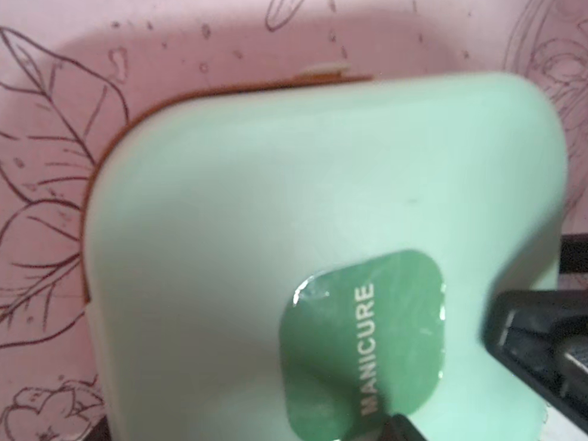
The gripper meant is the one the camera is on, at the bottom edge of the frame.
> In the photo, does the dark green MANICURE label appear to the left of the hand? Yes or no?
No.
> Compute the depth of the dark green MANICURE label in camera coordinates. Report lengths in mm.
83 millimeters.
